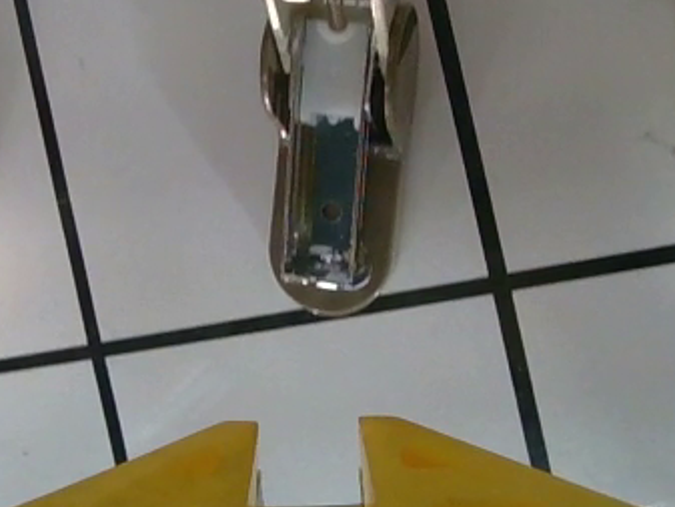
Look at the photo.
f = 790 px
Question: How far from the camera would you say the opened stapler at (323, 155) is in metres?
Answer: That's 0.159 m.

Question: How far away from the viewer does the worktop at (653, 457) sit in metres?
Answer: It's about 0.170 m away.

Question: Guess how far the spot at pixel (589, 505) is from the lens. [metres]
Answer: I'd estimate 0.072 m.

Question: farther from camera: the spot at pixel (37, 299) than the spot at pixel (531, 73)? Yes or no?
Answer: yes

